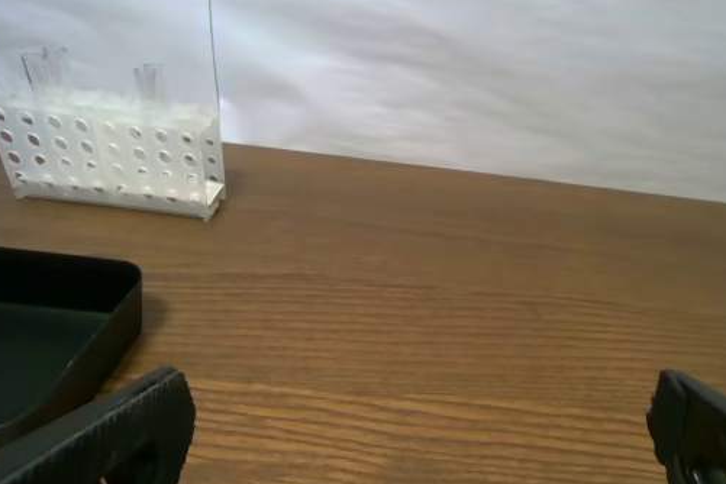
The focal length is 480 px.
Question: Left or right of the claw is the black tray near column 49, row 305?
Answer: Left

Question: How far to go forward till I'm level with the black tray?
Answer: 19.2 cm

